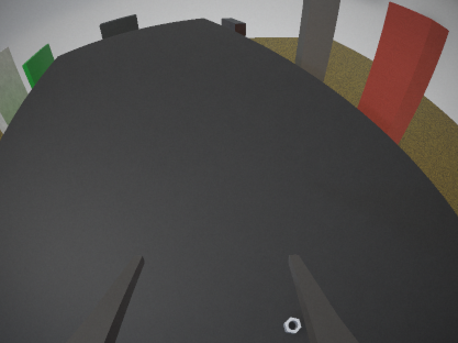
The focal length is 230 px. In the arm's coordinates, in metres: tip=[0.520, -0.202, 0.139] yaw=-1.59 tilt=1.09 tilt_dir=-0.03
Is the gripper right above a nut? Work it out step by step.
Nut: at (297, 325)
Spot straight below the gripper: (220, 302)
Gap right in the picture ≈ 0.081 m
Gap up in the picture ≈ -0.031 m
Picture right, in the arm's axes = (cos(yaw), sin(yaw)) = (cos(-1.59), sin(-1.59)) = (-0.019, -1.000)
Picture up, in the arm's axes = (-sin(yaw), cos(yaw)) = (1.000, -0.019)
Move = gap right × picture right + gap up × picture up = 0.081 × (-0.019, -1.000) + (-0.031) × (1.000, -0.019) = (-0.033, -0.080) m
New position = tip + move = (0.520, -0.202) + (-0.033, -0.080) = (0.487, -0.282) m
Length of the move = √((-0.033)² + (-0.080)²) = 0.087 m
Lined up (within 0.02 m)? 0.087 ≥ 0.02, so no
